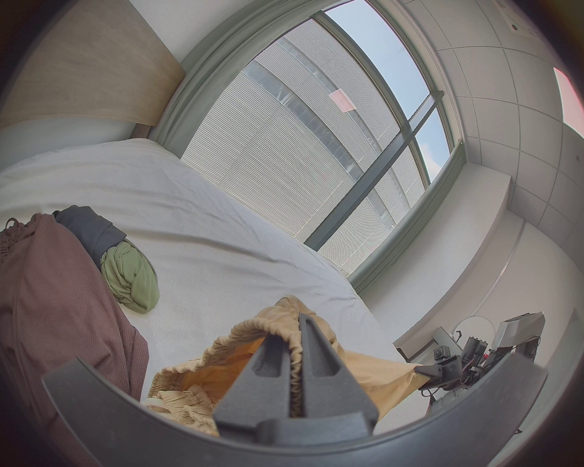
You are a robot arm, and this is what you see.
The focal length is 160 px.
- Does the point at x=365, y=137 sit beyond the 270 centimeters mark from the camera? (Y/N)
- N.
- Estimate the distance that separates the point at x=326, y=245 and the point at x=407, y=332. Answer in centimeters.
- As the crow flies, the point at x=326, y=245 to the point at x=407, y=332 is 144.8 centimeters.
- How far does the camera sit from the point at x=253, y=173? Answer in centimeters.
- The z-distance from the camera to the point at x=253, y=173 is 114.8 centimeters.
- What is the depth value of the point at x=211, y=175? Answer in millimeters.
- The point at x=211, y=175 lies at roughly 1048 millimeters from the camera.
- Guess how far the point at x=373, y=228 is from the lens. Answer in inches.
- From where the picture was taken, the point at x=373, y=228 is about 65.6 inches away.
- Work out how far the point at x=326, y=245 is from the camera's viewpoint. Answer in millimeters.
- The camera sees the point at x=326, y=245 at a depth of 1551 millimeters.
